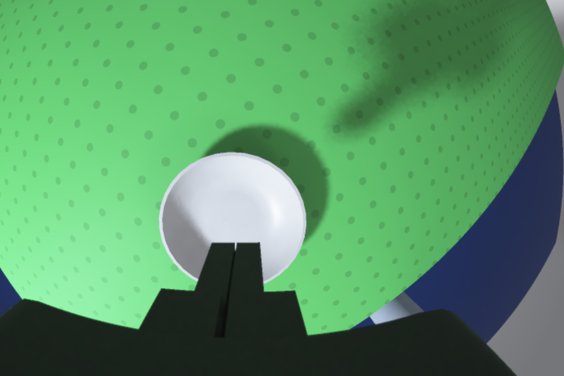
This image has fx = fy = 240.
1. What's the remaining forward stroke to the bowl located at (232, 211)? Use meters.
It's 0.098 meters.
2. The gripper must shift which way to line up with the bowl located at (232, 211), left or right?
The bowl located at (232, 211)? left.
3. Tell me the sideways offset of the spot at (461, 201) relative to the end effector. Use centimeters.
33.0 centimeters right, roughly.
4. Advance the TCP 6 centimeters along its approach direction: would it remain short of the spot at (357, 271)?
yes
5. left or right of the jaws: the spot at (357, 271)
Right, I think.
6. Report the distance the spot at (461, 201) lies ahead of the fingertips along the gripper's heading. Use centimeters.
I'd say 12.7 centimeters.
